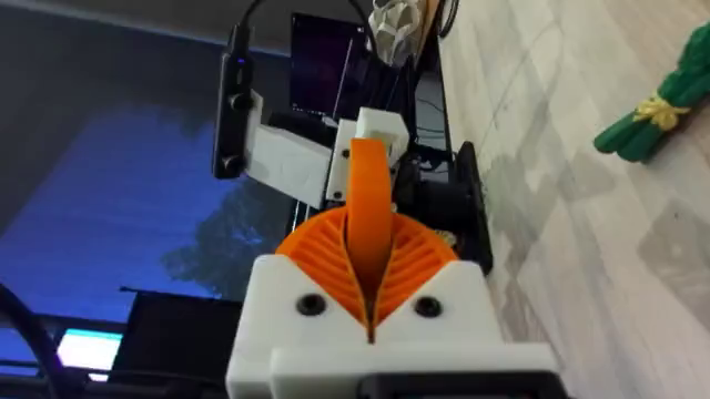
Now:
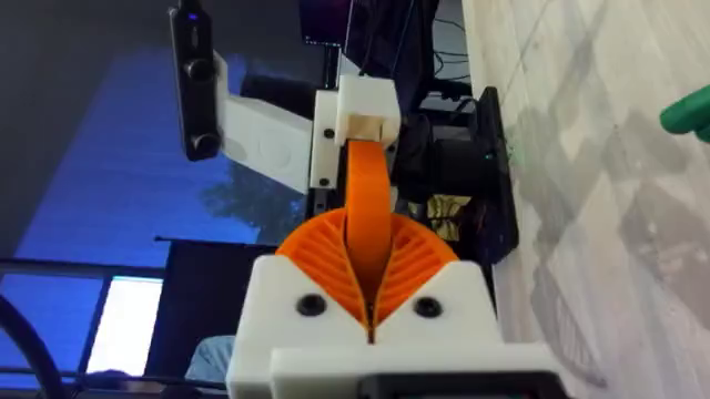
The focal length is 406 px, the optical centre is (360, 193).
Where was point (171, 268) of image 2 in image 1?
[134, 320]
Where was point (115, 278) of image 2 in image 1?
[69, 332]
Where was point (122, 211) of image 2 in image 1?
[88, 259]
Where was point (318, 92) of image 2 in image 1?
[341, 121]
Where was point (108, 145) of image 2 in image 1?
[83, 192]
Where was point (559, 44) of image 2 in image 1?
[524, 105]
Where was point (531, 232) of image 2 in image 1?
[503, 255]
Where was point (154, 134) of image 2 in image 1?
[133, 184]
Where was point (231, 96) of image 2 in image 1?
[261, 125]
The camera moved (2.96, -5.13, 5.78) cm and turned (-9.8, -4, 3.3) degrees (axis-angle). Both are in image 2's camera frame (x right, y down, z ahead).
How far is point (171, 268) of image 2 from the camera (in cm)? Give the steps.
Same point in image 1: (134, 320)
Lens distortion: small
With the camera's turn undone = (134, 320) rotated by (9.8, 4, -3.3) degrees = (183, 255)
Parallax in y = 255 − 268 = -13 px
Pixels from centre = 255 − 193 = 62 px
Depth = (focal length × move down − pixels from centre × move ahead) / parallax = (406 × (-5.13) − 62 × 5.78) / (-13) = (-2082.78 − 358.36) / (-13) = -2441.14 / (-13) = 187.8 cm
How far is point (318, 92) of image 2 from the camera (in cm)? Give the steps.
Same point in image 1: (341, 121)
Lens distortion: small
With the camera's turn undone = (341, 121) rotated by (9.8, 4, -3.3) degrees = (363, 47)
Parallax in x = 363 − 318 = 45 px
Pixels from centre = 363 − 360 = 3 px
Depth = (focal length × move right − pixels from centre × move ahead) / parallax = (406 × 2.96 − 3 × 5.78) / 45 = (1201.76 − 17.34) / 45 = 1184.42 / 45 = 26.3 cm
